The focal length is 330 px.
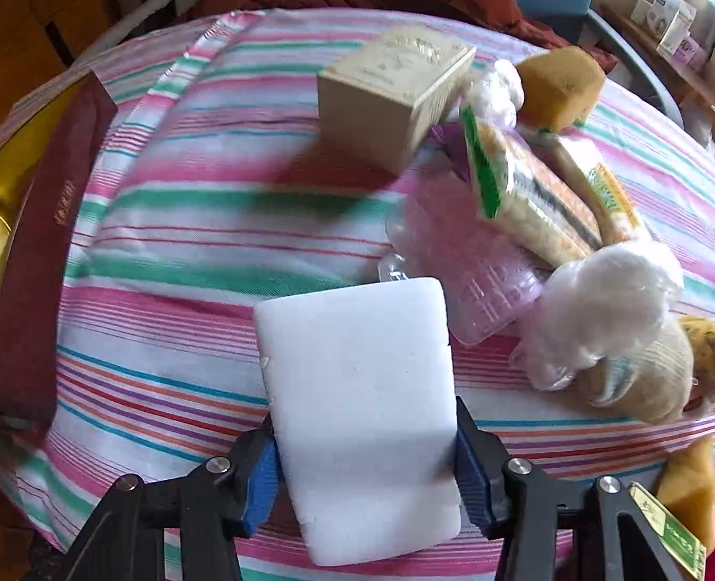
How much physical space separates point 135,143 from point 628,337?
0.31 metres

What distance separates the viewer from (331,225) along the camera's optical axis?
153 mm

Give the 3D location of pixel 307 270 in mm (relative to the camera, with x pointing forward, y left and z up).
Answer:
(144, 22, 9)

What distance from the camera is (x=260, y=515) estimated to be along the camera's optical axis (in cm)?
7.0

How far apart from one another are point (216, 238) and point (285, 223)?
0.118 ft

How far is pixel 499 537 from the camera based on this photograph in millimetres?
56

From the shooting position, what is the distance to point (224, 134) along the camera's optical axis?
17.7cm

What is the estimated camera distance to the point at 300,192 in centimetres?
16.0

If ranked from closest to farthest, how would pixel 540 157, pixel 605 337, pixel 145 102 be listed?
pixel 605 337
pixel 540 157
pixel 145 102

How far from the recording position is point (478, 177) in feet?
0.35

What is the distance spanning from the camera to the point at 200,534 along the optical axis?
48 millimetres

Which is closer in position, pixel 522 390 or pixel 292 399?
pixel 292 399

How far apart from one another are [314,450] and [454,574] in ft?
0.30

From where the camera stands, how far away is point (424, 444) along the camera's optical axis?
88 mm

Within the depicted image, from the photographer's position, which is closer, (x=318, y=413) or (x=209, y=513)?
(x=209, y=513)

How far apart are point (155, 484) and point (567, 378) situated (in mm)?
143

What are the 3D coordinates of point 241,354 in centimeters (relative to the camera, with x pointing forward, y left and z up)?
(13.0, 4.9, -2.7)

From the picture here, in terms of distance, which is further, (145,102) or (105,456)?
(145,102)

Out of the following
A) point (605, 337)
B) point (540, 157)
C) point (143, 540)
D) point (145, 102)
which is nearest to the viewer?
point (143, 540)

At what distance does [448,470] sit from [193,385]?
108 millimetres

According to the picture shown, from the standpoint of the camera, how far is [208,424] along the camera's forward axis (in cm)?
11.8

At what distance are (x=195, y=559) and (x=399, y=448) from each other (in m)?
0.07

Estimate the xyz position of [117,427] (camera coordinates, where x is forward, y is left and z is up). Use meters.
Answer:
(0.113, 0.117, -0.063)
